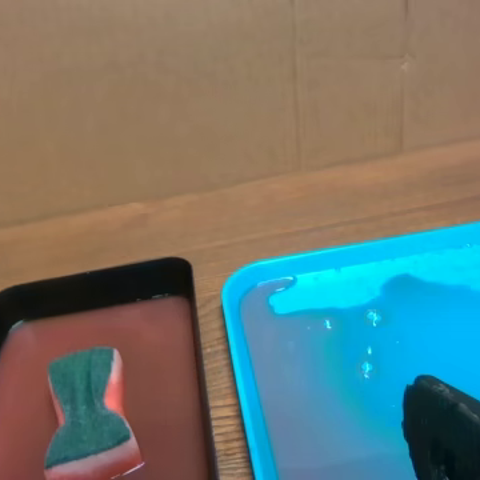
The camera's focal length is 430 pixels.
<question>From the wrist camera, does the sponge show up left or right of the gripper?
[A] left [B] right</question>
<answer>[A] left</answer>
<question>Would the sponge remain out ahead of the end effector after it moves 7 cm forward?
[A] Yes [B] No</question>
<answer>[A] Yes</answer>
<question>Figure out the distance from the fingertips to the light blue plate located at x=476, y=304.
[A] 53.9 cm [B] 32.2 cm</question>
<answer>[B] 32.2 cm</answer>
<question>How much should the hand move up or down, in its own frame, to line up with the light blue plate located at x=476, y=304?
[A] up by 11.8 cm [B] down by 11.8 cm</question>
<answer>[B] down by 11.8 cm</answer>
